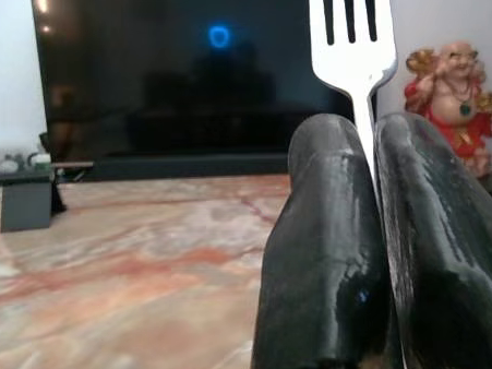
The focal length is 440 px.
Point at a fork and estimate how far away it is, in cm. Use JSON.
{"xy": [356, 67], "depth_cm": 11.6}
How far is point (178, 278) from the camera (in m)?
0.48
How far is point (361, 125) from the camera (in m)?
0.10
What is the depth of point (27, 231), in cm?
62.4
